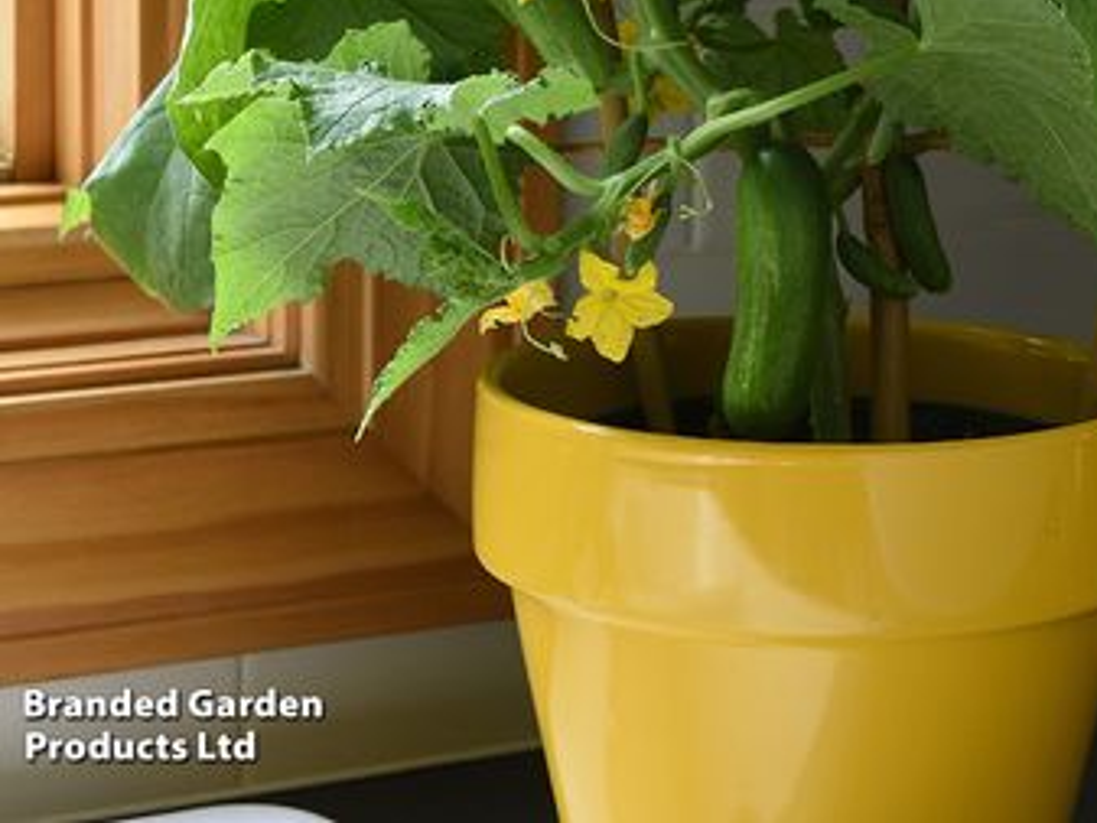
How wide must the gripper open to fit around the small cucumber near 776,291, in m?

0.033 metres

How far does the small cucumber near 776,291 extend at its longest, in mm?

It comes to about 108 millimetres.

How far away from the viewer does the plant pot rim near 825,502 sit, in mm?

It's 1677 millimetres away.

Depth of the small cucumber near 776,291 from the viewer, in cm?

It's roughly 169.2 centimetres from the lens.

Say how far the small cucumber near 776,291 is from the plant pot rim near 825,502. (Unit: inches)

Roughly 3.1 inches.

